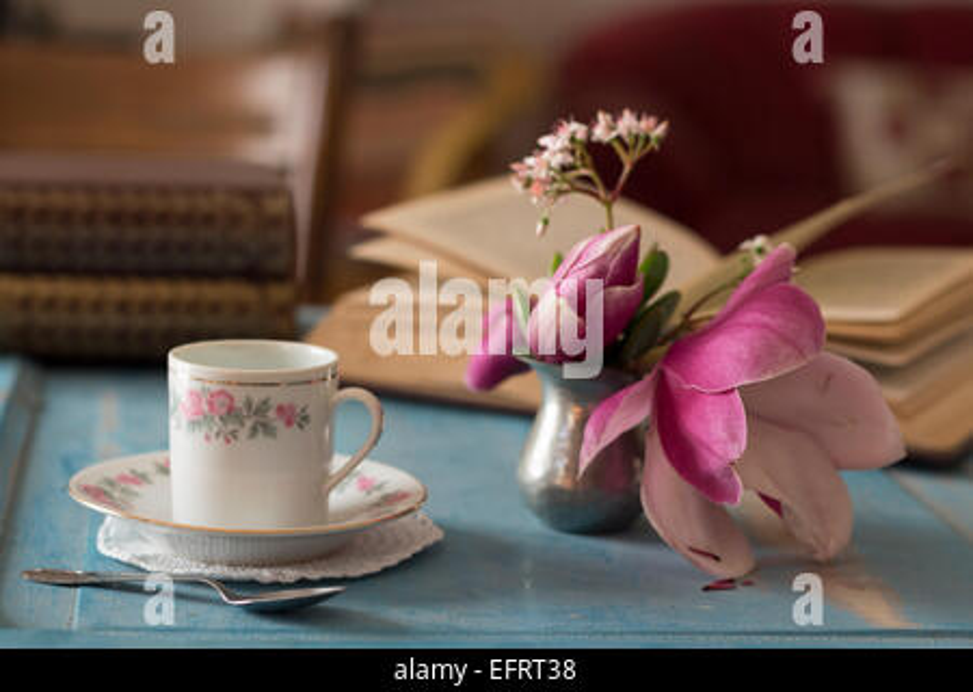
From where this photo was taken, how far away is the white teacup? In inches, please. 28.6
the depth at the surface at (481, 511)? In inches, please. 32.2
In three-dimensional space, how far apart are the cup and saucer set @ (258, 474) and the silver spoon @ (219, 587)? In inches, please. 2.1
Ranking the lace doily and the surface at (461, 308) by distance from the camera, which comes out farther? surface at (461, 308)
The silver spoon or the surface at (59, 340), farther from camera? surface at (59, 340)
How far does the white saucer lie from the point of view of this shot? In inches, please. 28.1
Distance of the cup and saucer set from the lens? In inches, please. 28.6
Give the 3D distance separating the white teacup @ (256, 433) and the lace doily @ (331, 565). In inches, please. 2.1
